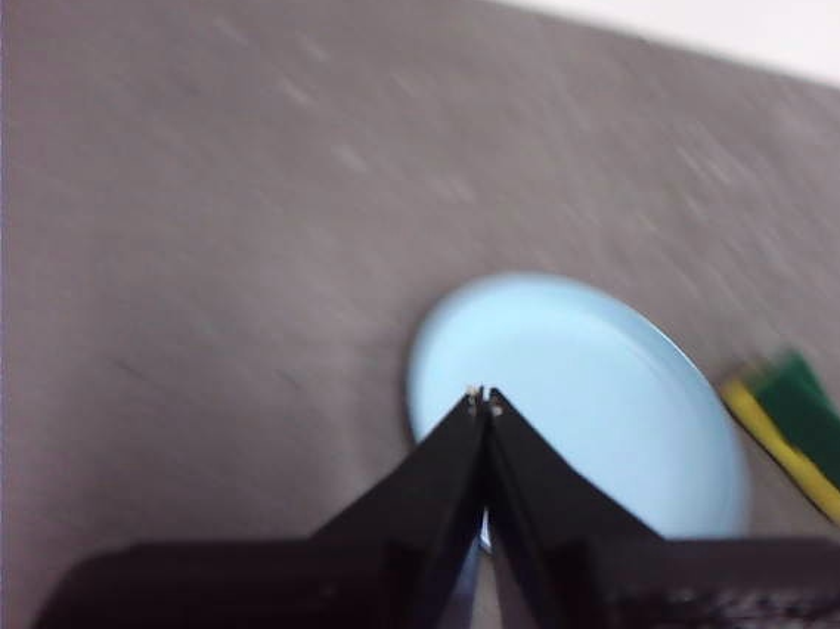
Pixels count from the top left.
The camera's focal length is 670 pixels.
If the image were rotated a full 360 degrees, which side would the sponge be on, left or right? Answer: Right
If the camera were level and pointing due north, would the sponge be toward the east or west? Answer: East
